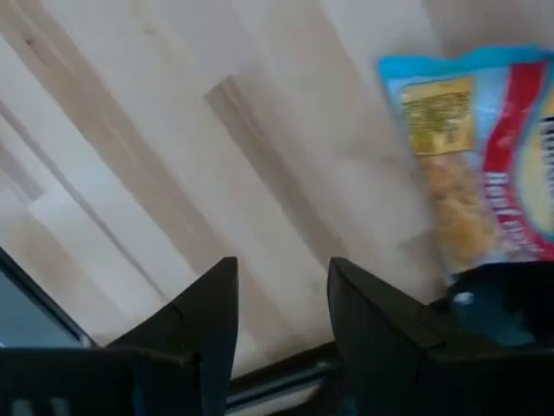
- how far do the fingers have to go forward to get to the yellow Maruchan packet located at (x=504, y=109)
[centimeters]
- 7.7 centimeters
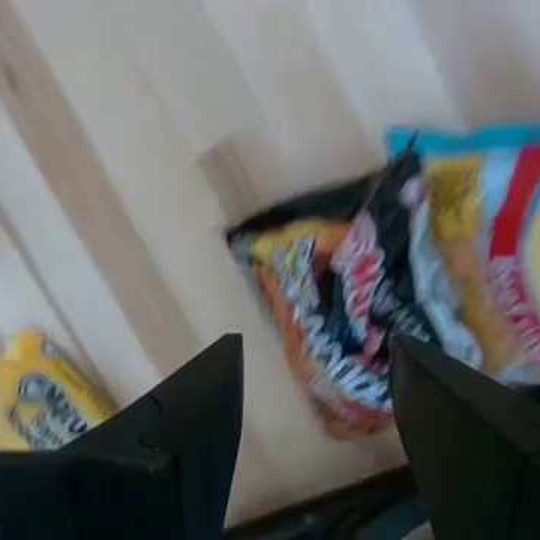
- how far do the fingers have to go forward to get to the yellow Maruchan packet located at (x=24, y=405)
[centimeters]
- 15.4 centimeters
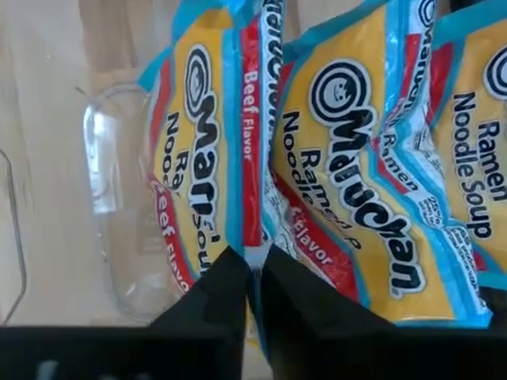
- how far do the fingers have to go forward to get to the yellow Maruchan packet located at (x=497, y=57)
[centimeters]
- 6.7 centimeters
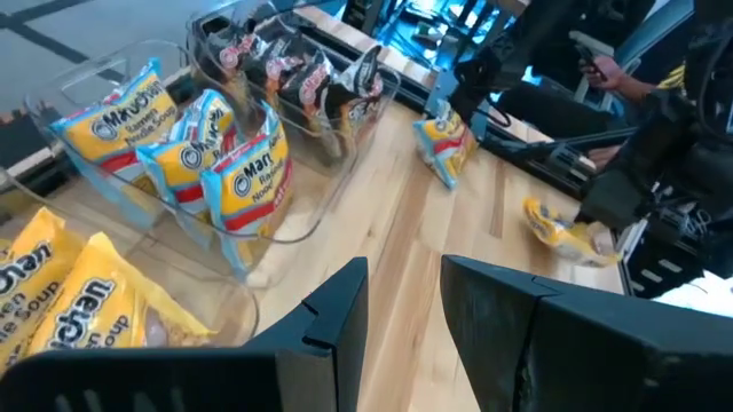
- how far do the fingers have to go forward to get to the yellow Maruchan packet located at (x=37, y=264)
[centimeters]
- 11.1 centimeters
